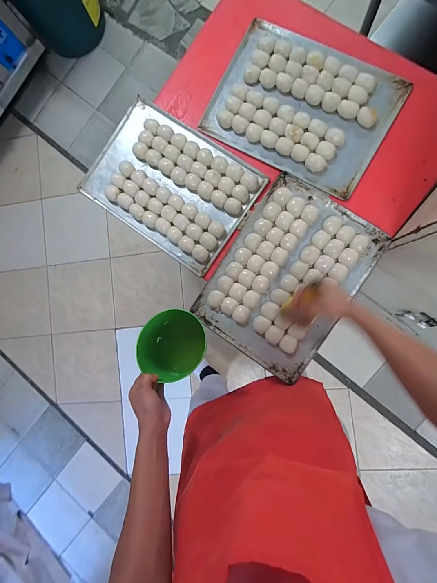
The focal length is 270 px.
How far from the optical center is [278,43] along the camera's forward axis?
71.0cm

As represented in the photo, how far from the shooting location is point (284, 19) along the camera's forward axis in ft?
2.376

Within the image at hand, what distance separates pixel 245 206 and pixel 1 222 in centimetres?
162.6

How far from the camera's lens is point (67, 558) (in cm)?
152.4

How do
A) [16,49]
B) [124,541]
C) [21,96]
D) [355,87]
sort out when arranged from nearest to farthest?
[124,541] → [355,87] → [16,49] → [21,96]

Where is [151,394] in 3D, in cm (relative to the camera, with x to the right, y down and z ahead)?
(-12.2, 18.7, 49.1)

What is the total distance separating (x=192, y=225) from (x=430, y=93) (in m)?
0.680

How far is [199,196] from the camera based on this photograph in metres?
0.752

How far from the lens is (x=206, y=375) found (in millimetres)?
1334

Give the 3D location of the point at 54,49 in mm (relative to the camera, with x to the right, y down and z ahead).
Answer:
(-930, -1372, 1530)

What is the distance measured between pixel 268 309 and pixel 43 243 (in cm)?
148.1

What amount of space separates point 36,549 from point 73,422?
0.784 m

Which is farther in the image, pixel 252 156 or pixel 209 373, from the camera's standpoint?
pixel 209 373

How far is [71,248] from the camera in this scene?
1.535 metres

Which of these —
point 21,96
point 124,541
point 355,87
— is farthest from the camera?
point 21,96

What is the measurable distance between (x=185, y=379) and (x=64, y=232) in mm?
1080

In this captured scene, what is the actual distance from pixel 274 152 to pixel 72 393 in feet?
5.297

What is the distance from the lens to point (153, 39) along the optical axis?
1.490m

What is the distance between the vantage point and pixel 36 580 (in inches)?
61.40

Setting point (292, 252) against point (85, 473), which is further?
point (85, 473)

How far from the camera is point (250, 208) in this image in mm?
725

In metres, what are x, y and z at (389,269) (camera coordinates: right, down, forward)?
(0.539, -0.070, 0.853)

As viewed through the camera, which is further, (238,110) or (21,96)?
(21,96)
